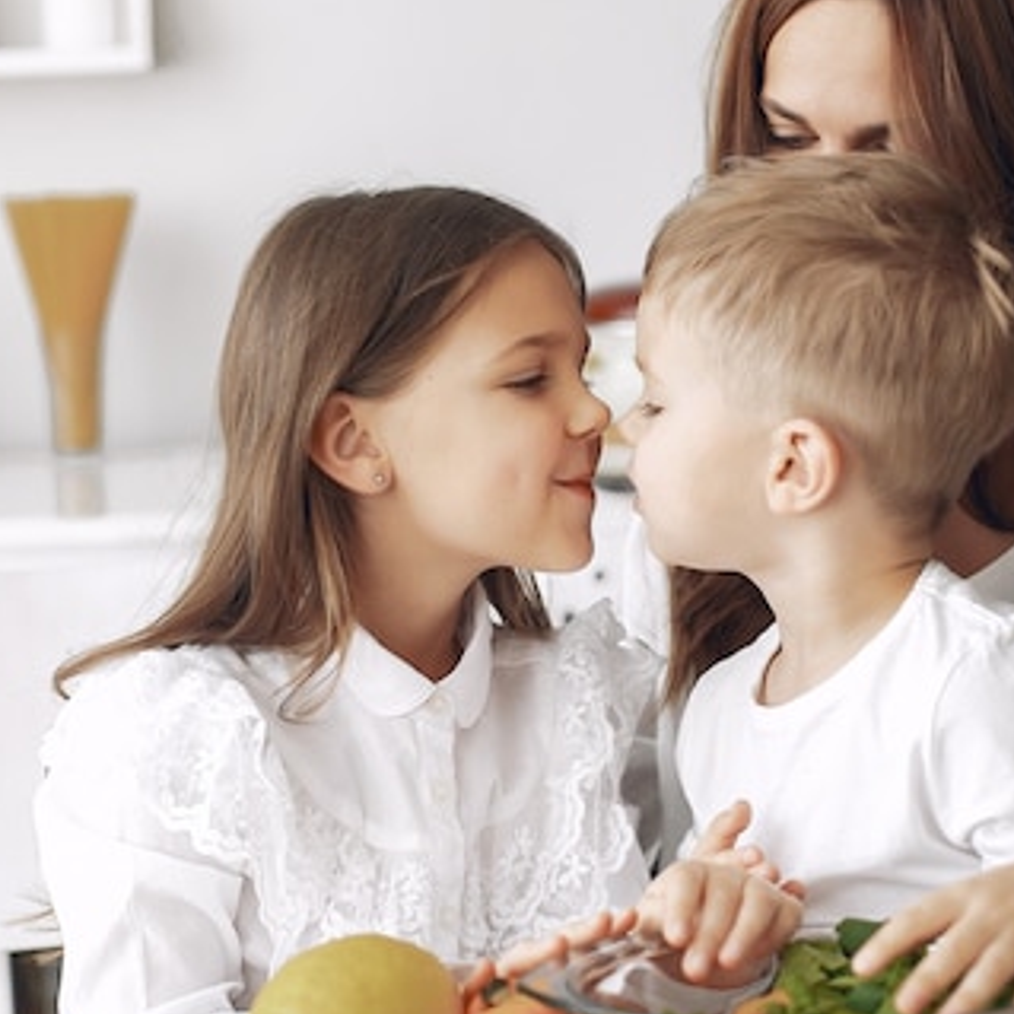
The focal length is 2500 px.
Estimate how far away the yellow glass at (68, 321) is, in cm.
281.8
